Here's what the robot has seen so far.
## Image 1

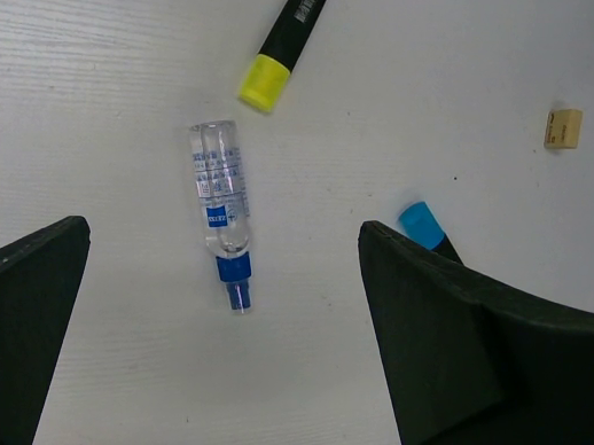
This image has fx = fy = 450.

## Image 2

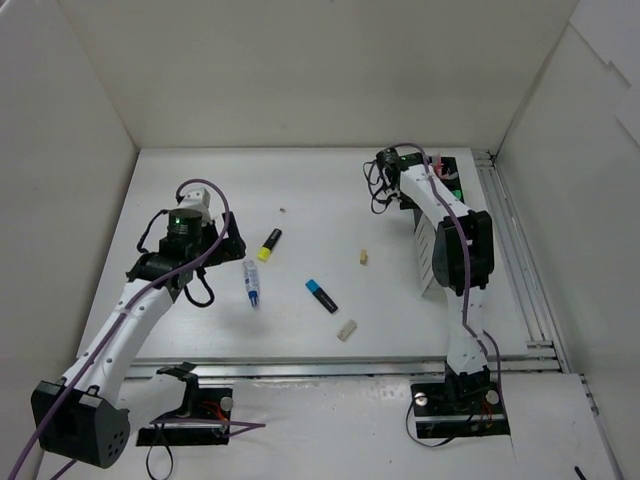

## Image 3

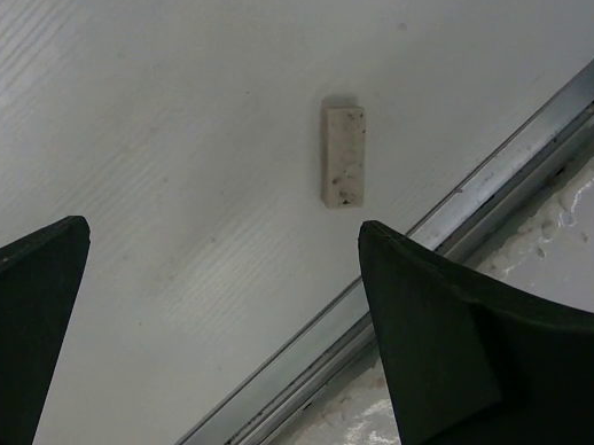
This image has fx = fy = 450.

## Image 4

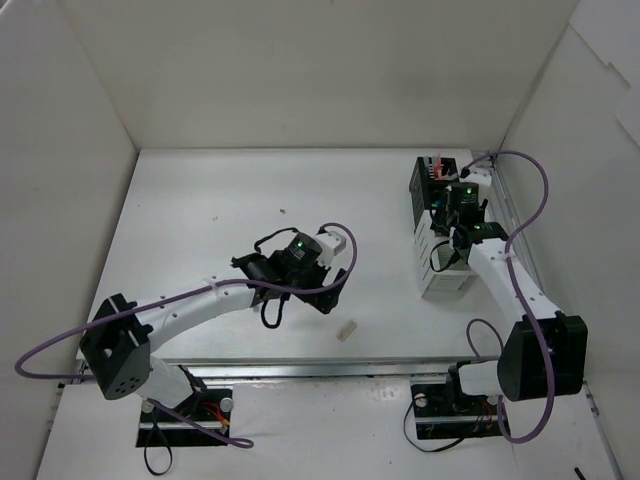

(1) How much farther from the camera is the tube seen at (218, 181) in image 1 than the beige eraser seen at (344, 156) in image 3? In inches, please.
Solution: 2.1 in
